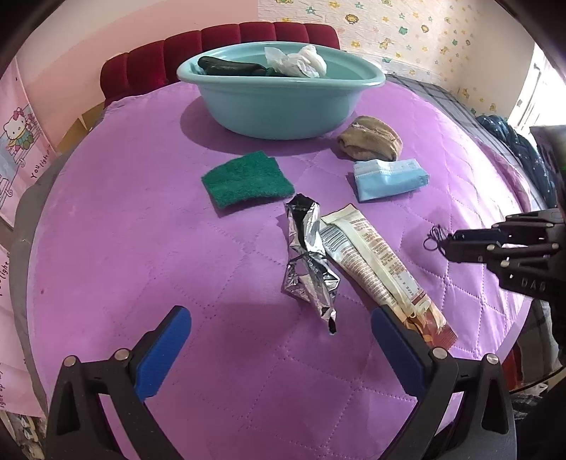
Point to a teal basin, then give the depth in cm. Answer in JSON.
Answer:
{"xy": [276, 103], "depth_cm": 17.3}

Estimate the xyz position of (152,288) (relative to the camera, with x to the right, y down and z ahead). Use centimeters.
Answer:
(-10.2, 3.5, 15.3)

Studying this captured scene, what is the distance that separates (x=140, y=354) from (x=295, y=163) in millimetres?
220

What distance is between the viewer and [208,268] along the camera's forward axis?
0.538ft

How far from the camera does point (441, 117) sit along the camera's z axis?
1.060ft

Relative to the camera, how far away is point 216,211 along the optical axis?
190 mm

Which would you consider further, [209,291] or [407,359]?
[209,291]

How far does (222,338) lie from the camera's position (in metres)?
0.140

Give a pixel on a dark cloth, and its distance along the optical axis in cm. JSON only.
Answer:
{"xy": [230, 65], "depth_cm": 21.5}

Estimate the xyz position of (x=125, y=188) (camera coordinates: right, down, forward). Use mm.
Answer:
(-178, -65, 200)

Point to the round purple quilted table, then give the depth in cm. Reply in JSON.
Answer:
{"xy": [141, 247], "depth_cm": 16.8}

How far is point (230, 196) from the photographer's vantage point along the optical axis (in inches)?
6.90

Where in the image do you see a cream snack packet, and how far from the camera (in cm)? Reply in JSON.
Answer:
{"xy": [378, 268], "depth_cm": 15.0}

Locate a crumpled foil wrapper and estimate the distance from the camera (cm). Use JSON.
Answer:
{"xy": [307, 258], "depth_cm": 14.7}

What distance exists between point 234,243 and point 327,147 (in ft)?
0.548

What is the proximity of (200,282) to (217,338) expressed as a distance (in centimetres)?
4.5

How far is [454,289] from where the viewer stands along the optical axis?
15.8 centimetres

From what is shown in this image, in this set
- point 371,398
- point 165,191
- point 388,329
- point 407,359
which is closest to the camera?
point 407,359

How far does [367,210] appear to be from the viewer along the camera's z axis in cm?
19.8

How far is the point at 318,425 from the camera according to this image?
0.111m

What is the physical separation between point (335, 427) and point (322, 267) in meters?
0.119

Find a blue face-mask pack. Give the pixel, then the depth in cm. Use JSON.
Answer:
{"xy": [389, 178], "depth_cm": 18.7}

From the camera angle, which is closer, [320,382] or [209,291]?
[320,382]
